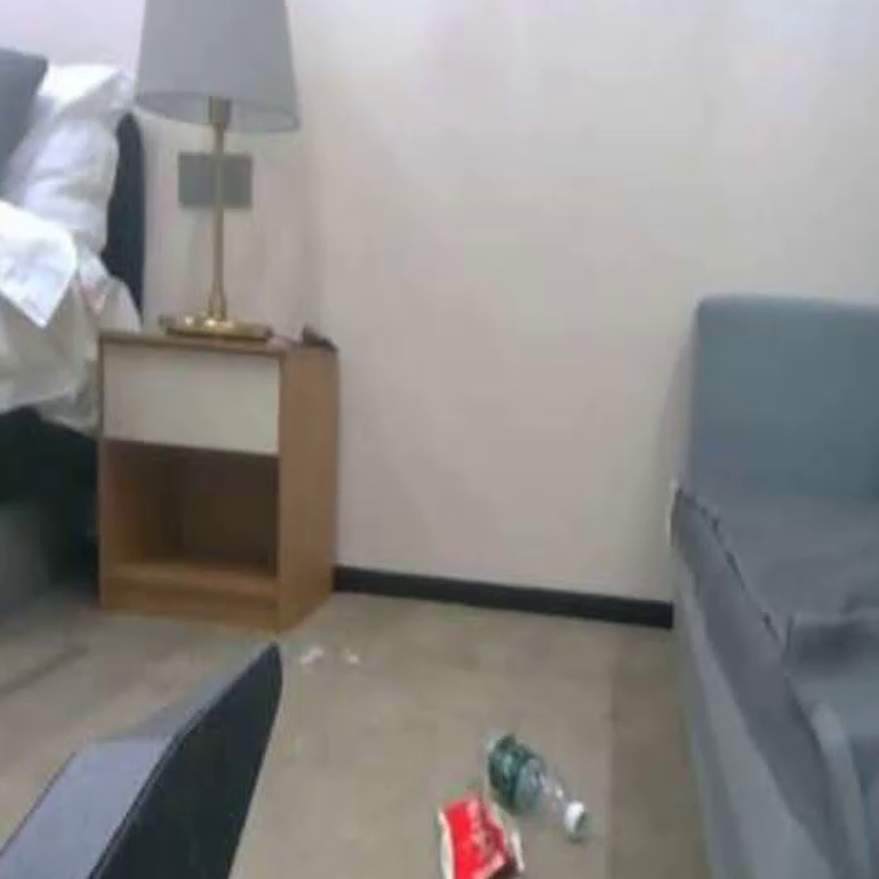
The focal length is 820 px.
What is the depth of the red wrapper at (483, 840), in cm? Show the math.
Physical size ≈ 9.2 cm
Edges: (440, 855), (513, 830)
Apparent size = √((513 - 440)² + (855 - 830)²) = 77 px
Distance = focal length · physical size / apparent size = 820 · 9.2 / 77 = 98.0 cm
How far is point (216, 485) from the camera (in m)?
1.94
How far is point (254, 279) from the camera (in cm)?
192.1
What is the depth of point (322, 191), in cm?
188.4
